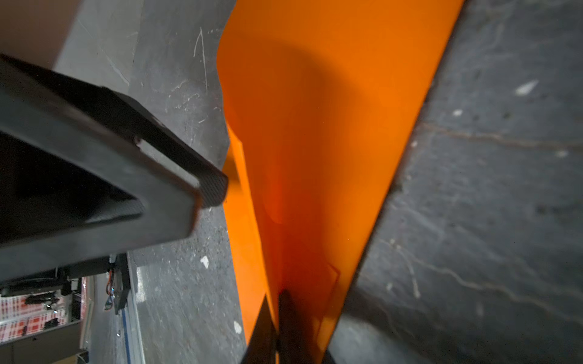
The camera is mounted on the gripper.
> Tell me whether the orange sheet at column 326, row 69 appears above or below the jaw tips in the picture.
Above
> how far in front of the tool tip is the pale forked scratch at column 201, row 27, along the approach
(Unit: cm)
17 cm
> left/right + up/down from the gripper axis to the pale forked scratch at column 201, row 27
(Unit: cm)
Left by 7 cm; up by 12 cm
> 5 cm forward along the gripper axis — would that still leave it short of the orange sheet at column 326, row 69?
No
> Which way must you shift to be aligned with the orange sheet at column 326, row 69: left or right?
Right
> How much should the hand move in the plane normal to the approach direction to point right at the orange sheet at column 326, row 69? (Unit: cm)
Right by 2 cm; up by 9 cm
